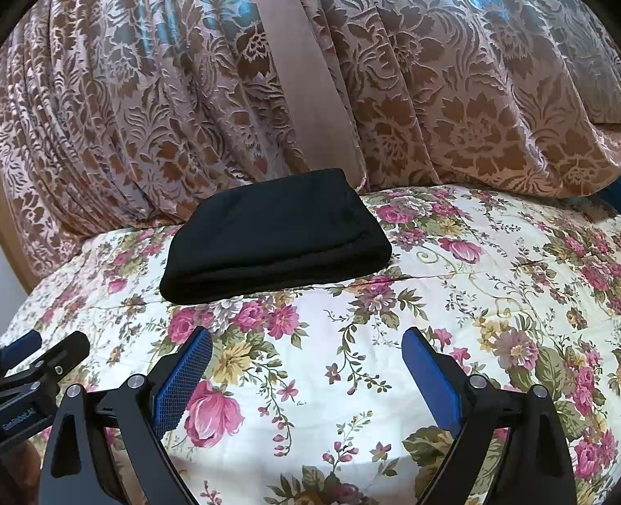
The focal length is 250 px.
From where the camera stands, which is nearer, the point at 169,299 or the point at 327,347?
the point at 327,347

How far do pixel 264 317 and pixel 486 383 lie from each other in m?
0.227

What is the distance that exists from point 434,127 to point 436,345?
41.9 centimetres

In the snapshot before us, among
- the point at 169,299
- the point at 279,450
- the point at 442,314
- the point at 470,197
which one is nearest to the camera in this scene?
the point at 279,450

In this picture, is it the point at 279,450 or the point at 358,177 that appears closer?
the point at 279,450

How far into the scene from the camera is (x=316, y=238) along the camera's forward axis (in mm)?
283

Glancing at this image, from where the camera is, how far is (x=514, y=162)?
0.343 metres

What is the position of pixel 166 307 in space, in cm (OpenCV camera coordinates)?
(-19.6, 7.4, 29.7)

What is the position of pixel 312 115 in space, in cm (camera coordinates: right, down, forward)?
(0.4, -24.2, 39.6)

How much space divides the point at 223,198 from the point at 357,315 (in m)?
0.300

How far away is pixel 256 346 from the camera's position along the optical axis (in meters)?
0.229

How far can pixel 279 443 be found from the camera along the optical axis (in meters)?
0.146

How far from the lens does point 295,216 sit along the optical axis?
32.3 cm

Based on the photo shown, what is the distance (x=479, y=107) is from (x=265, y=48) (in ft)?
1.375

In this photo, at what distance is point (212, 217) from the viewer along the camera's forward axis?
36.5cm

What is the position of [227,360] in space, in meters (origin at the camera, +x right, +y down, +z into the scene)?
(-0.082, 0.105, 0.221)

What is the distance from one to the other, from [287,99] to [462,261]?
38.2cm

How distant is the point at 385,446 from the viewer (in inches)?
5.20

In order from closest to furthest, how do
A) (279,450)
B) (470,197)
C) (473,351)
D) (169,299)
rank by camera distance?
(279,450) < (473,351) < (169,299) < (470,197)

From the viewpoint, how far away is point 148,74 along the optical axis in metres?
0.329

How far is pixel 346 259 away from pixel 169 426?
24.4 centimetres

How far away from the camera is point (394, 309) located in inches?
9.69

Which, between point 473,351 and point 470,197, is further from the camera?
point 470,197
